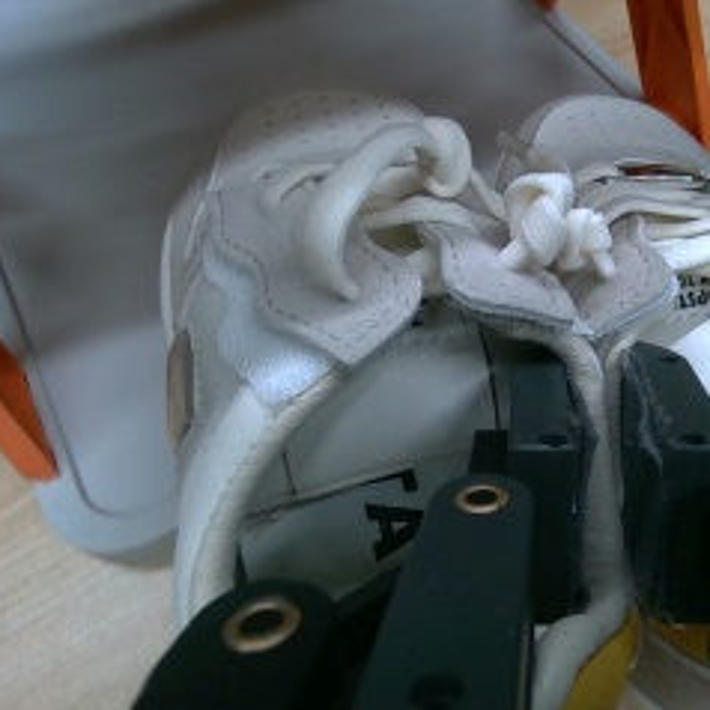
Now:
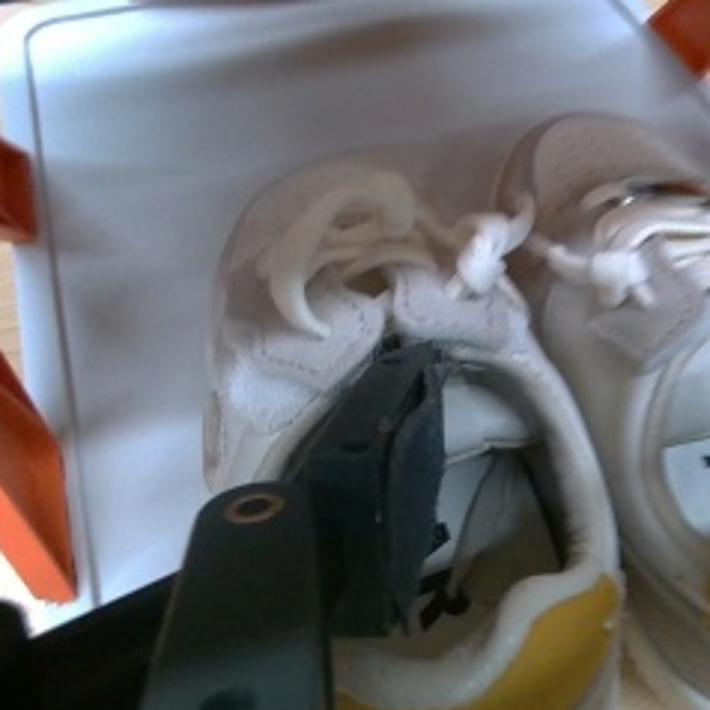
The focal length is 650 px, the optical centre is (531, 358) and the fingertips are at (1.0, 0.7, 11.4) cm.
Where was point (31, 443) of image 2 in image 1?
out of view
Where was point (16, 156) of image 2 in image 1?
out of view
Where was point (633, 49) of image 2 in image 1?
out of view
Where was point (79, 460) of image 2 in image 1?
[39, 375]
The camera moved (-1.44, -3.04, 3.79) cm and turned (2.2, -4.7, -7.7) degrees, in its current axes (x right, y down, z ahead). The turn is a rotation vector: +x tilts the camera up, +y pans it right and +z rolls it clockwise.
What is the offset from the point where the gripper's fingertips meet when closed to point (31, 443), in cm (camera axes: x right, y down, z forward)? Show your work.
Same point in image 1: out of view, so can't triangulate
Depth ≈ 14.8 cm
Right of the camera = (x − centre x) × depth / focal length = (31 − 531) × 14.8 / 650 = -11.4 cm
Down from the camera = (y − centre y) × depth / focal length = (443 − 358) × 14.8 / 650 = 1.9 cm
From the fingertips = (right, down, depth) − fingertips = (-11.4, 1.9, 14.8) − (1.0, 0.7, 11.4) = (-12.4, 1.2, 3.4) cm
Between the fingers? no
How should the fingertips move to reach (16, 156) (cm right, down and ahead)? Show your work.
Same point in image 1: out of view, so can't triangulate
Depth ≈ 19.9 cm
Right of the camera ≈ -16.0 cm
Down from the camera ≈ -6.3 cm
From the fingertips = (right, down, depth) − fingertips = (-16.0, -6.3, 19.9) − (1.0, 0.7, 11.4) = (-17.0, -7.0, 8.5) cm
Between the fingers? no
